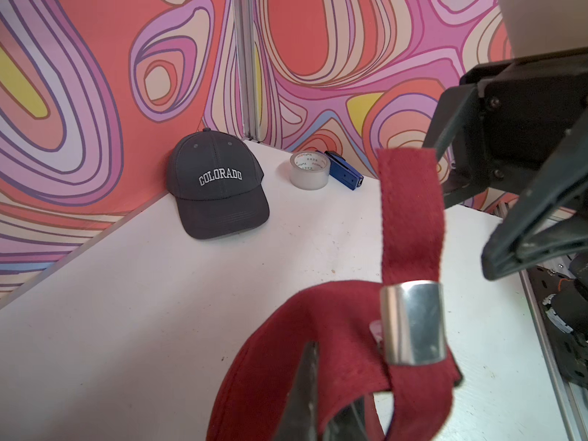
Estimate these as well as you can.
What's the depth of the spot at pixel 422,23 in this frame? About 18.7 inches from the camera.
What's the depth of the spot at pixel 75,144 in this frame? About 16.5 inches from the camera.
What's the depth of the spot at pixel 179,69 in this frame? About 21.2 inches from the camera.
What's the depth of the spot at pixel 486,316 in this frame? About 14.3 inches from the camera.
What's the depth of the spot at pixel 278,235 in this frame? About 18.7 inches from the camera.
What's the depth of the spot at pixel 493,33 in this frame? About 17.1 inches from the camera.
